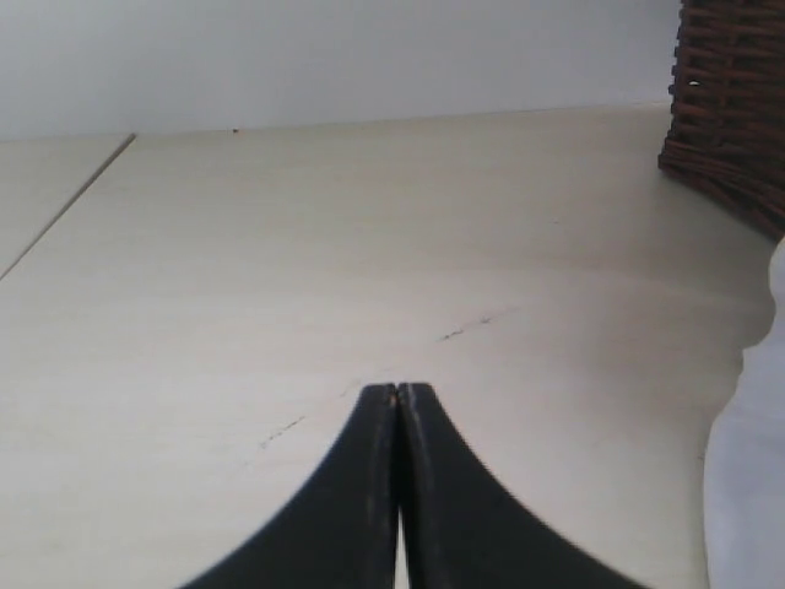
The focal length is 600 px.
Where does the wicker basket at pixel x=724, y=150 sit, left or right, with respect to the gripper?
Right.
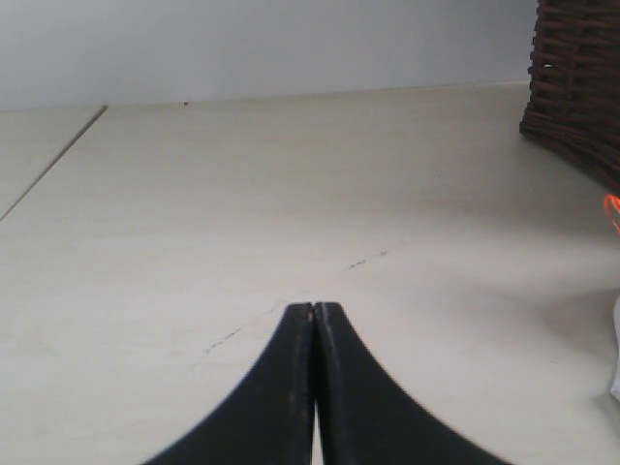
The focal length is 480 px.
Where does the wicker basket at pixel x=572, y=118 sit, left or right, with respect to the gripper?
Right.
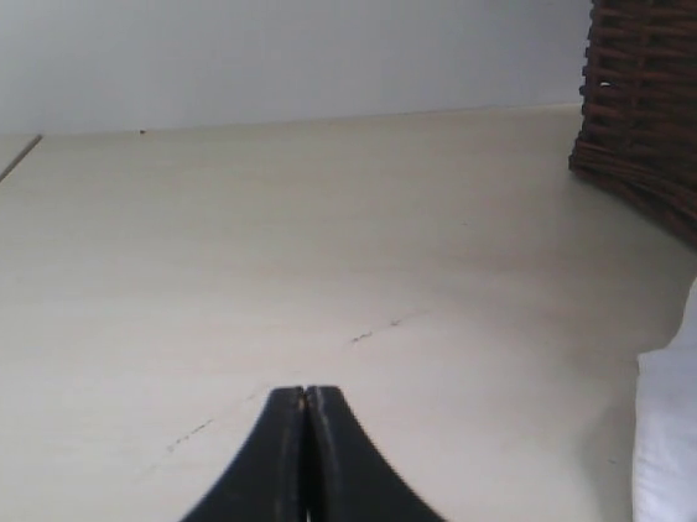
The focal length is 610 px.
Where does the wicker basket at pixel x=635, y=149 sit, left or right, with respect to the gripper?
Right.
